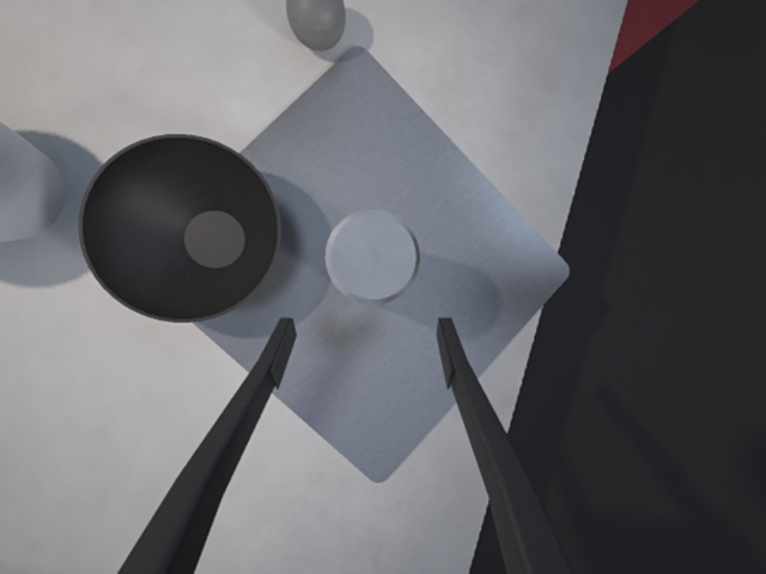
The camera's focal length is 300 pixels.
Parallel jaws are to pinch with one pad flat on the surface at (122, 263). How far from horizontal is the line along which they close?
34°.
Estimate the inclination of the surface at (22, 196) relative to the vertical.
10°.
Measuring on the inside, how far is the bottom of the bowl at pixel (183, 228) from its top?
0.059 meters.
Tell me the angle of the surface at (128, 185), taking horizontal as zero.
57°.
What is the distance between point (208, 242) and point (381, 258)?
0.203 meters.
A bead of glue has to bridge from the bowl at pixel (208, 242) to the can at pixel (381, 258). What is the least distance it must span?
0.043 meters.
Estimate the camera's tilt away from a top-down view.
7°.
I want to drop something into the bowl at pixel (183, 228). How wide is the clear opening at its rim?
0.149 meters.
